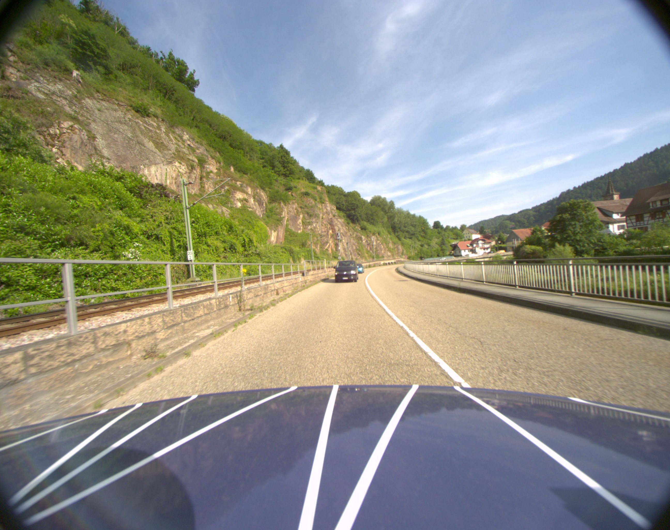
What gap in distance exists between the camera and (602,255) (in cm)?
4230

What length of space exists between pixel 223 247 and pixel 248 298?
19.6 m

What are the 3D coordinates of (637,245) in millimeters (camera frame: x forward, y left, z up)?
(41304, -52865, 3833)

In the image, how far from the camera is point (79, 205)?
1398cm

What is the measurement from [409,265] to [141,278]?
3256 cm

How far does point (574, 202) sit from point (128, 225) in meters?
68.2

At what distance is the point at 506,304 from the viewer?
8178mm

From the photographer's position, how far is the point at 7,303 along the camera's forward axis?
767cm

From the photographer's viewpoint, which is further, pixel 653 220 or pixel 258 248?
pixel 653 220

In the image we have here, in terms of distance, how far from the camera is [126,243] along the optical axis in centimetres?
1558

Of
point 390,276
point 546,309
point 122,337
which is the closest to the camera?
point 122,337

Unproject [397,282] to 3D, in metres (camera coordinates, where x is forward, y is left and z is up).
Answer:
(18.36, -4.79, -1.20)

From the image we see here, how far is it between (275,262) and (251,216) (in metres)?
13.2

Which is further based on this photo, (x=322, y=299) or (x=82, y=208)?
(x=82, y=208)

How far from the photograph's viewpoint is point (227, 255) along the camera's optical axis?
2608 cm

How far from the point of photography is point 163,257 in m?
17.6

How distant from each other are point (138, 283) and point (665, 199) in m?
90.9

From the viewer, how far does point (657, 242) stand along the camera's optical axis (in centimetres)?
3526

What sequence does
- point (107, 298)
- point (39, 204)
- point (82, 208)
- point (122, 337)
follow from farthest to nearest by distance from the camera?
point (82, 208)
point (39, 204)
point (107, 298)
point (122, 337)

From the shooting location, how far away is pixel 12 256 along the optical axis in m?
8.24

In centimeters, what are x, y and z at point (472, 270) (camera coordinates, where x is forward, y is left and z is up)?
(1321, -766, -15)

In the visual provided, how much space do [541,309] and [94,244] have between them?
21.0m

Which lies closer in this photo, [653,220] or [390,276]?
[390,276]
